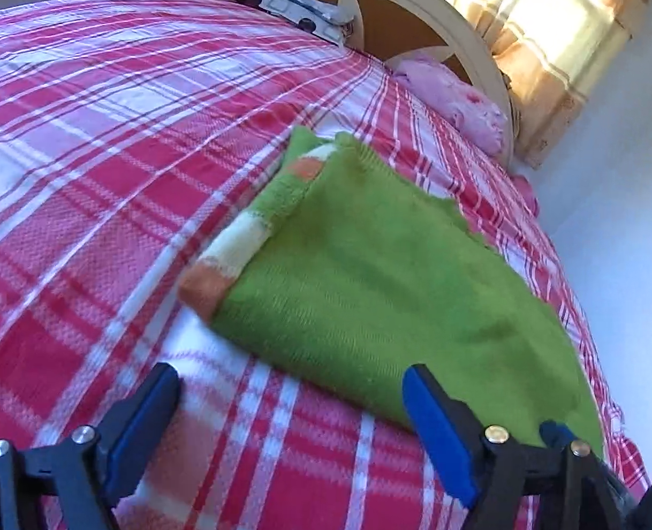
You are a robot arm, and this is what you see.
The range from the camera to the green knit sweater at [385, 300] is eighteen centimetres.
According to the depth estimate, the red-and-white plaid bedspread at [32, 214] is eleven centimetres from the camera.
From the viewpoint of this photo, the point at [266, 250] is fifteen centimetres away.
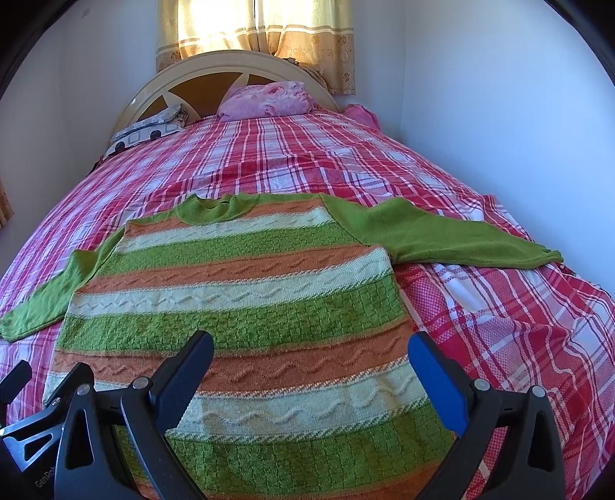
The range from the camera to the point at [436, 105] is one hundred twenty-five centimetres.
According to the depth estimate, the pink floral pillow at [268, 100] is one hundred ten centimetres from the camera.
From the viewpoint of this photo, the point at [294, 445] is thirteen centimetres away.
